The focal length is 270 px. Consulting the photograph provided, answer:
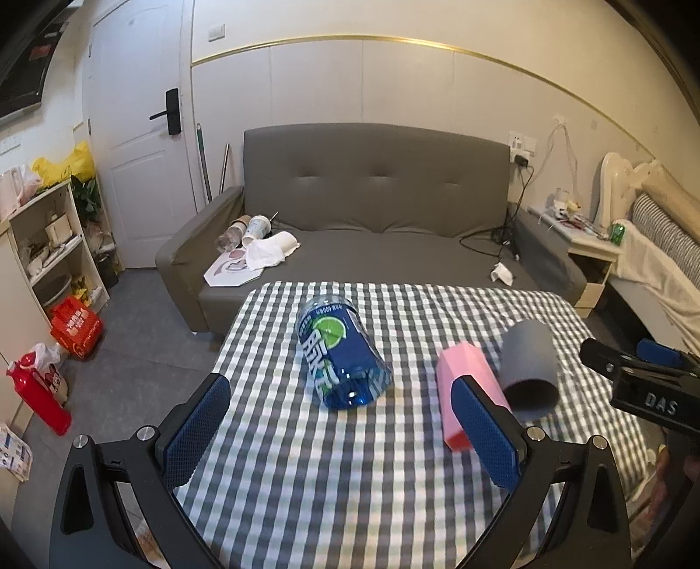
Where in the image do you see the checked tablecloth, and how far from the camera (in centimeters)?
(350, 473), 19.8 centimeters

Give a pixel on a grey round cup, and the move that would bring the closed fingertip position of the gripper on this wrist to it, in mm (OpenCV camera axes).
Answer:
(527,368), offset (179, 31, 75)

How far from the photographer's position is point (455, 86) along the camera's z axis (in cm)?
81.5

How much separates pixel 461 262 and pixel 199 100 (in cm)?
137.3

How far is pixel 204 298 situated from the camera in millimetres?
787

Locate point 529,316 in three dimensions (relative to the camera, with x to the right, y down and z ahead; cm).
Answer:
(30.3, 2.7, 35.4)

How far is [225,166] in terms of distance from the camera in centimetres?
108.6

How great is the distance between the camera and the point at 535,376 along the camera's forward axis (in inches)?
7.66

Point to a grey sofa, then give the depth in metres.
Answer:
(372, 210), 1.056 metres

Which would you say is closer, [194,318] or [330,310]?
[330,310]

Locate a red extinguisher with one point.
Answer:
[40, 394]

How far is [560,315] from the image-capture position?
14.11 inches

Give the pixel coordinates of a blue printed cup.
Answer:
[341, 357]

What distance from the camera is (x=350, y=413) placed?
24.9 cm

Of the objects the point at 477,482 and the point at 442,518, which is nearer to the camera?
the point at 442,518

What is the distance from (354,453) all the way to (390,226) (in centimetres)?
99.1

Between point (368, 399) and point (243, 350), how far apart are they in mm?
163

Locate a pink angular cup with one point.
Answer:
(463, 362)

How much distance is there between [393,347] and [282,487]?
0.204m

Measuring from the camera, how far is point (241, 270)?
2.781ft

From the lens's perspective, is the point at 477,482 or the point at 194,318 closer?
the point at 477,482

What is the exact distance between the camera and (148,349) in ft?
3.180

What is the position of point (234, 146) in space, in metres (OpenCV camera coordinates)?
(-0.499, -0.717, 1.049)
